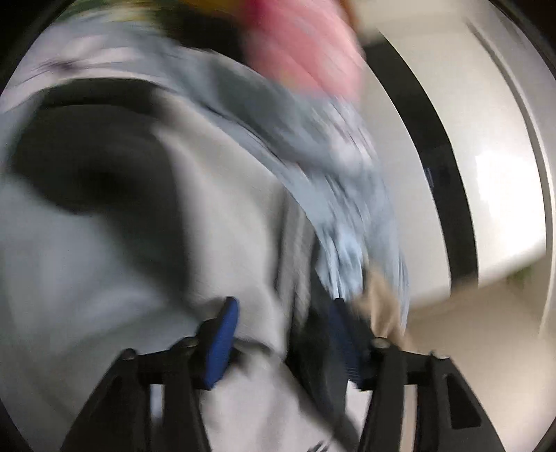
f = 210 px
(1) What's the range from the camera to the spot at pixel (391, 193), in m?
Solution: Approximately 1.258 m.
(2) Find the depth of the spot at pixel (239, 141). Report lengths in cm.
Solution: Approximately 24.0 cm.
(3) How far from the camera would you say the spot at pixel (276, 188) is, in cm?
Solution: Approximately 20.1 cm.
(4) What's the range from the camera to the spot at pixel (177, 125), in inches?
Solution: Approximately 5.9 in.
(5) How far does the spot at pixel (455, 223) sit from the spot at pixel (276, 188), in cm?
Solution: Approximately 154.1 cm.
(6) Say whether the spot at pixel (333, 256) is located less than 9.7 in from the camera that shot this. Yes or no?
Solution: No.
